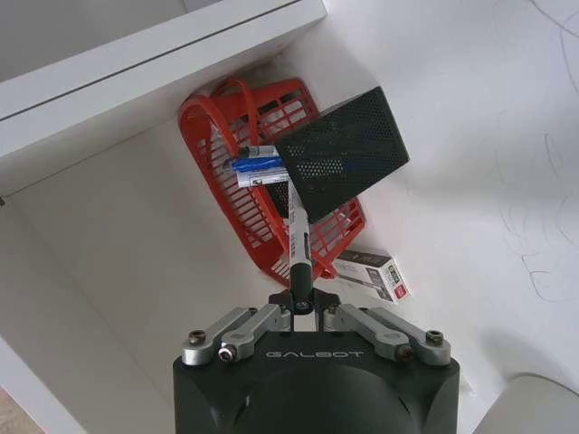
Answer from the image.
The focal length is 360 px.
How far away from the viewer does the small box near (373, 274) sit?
about 44.4 centimetres
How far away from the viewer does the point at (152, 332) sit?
about 49.2 centimetres
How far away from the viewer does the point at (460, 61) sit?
about 22.9 centimetres
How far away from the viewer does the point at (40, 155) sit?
about 27.8 centimetres
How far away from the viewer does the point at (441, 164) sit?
about 28.8 centimetres
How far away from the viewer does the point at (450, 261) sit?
about 34.5 centimetres
